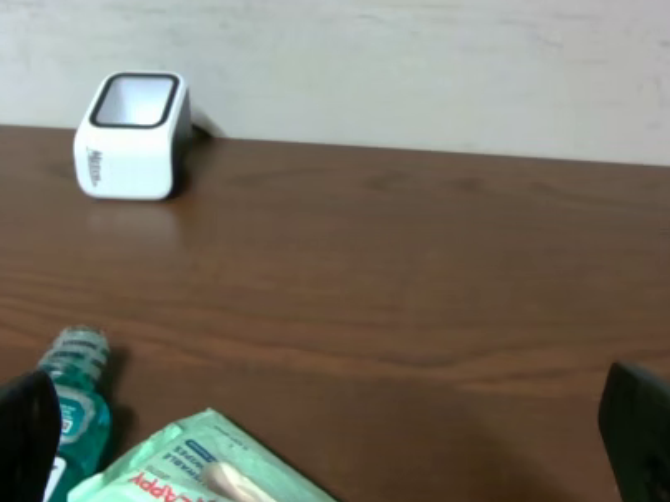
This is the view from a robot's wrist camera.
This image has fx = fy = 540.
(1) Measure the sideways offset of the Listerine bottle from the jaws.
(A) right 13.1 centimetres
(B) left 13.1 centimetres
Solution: (B) left 13.1 centimetres
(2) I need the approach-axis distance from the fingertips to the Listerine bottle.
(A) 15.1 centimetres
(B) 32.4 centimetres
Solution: (A) 15.1 centimetres
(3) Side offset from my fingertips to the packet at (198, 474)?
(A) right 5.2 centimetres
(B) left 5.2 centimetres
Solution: (B) left 5.2 centimetres
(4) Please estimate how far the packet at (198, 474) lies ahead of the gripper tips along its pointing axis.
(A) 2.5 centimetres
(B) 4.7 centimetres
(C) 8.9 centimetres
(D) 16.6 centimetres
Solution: (C) 8.9 centimetres
